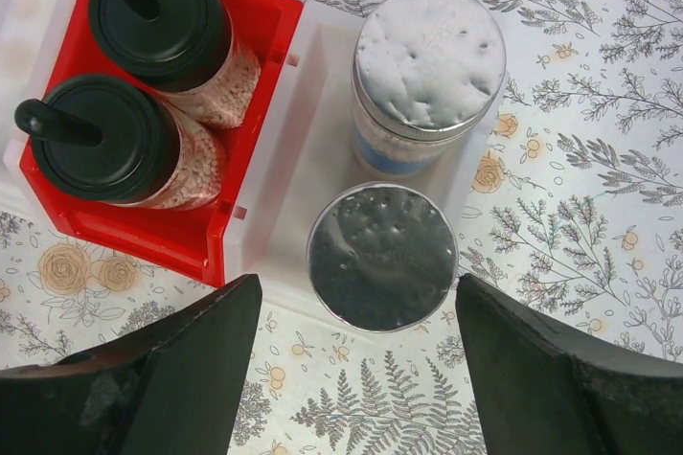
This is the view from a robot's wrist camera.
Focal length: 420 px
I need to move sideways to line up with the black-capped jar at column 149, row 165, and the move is 100 mm to the left.
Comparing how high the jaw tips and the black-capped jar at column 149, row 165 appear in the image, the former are lower.
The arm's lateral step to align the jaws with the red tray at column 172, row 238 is 120 mm to the left.
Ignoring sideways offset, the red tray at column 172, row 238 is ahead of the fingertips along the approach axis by 86 mm.
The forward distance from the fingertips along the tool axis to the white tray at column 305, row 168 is 148 mm.
